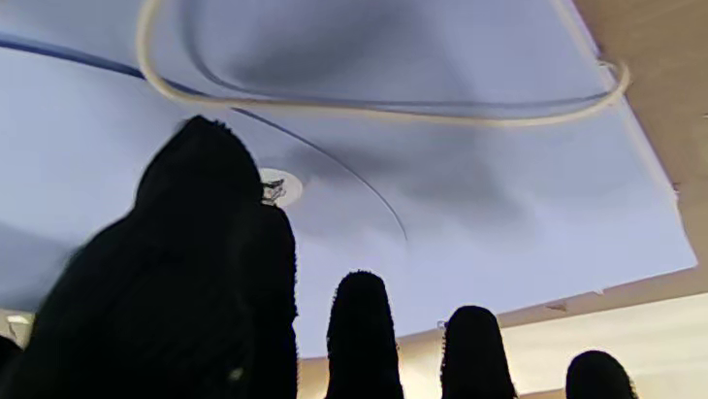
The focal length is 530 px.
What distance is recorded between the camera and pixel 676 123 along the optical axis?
17.6 centimetres

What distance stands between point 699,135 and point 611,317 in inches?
10.89

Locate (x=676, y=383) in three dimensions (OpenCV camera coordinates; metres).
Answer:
(0.236, 0.135, 0.370)

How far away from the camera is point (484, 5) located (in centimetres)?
12.4

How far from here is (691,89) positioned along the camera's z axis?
0.521 feet

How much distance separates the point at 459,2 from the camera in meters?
0.124

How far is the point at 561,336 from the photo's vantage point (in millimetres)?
435

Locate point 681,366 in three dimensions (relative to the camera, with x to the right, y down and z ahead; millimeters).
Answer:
(241, 123, 372)

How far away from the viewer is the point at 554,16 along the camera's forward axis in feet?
0.423

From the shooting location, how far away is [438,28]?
131 millimetres

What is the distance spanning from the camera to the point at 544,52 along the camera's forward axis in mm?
139

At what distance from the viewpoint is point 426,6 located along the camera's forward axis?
0.125 m

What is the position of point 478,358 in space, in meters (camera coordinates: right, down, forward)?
(0.033, 0.042, 0.137)
